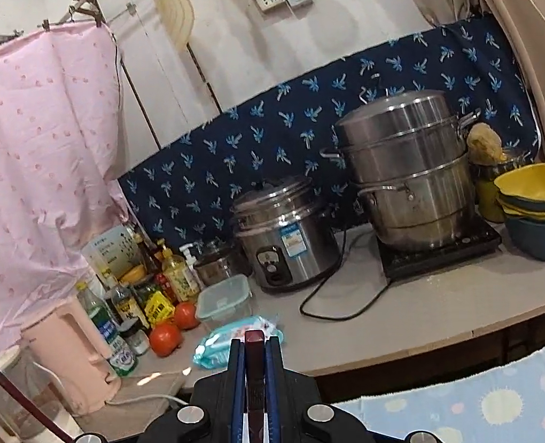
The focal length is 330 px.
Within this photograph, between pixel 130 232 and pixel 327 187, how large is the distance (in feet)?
2.503

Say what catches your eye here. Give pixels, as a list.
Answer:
- blue dotted cloth (521, 433)

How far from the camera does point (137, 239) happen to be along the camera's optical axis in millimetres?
1059

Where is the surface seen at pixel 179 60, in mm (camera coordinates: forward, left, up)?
(1116, 336, 619)

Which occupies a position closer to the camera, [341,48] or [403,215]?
[403,215]

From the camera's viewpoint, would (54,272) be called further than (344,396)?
Yes

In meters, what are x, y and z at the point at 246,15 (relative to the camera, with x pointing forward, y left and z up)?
(1.023, 0.083, 0.745)

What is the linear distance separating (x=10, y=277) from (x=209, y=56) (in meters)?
0.969

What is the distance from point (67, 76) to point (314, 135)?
90.6cm

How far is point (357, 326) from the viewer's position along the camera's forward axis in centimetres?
59.8

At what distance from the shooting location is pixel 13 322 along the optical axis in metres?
0.632

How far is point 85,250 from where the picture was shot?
3.320 ft

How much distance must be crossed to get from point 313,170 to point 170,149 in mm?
496

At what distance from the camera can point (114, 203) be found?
1.164 metres

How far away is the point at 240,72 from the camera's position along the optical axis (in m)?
1.093

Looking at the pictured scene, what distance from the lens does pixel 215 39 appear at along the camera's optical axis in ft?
3.509

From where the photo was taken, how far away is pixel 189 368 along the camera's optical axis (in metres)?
0.673

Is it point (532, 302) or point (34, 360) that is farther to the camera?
point (34, 360)
